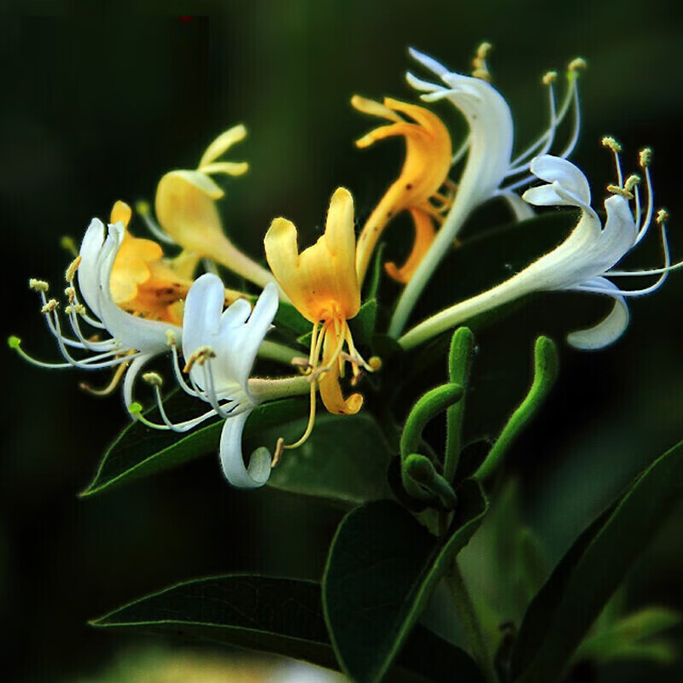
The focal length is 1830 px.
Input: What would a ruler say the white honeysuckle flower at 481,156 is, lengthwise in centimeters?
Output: 5.1 centimetres
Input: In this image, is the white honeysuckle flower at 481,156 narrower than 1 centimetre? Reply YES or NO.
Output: NO
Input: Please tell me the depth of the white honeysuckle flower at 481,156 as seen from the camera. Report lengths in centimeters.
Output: 28.7 centimetres
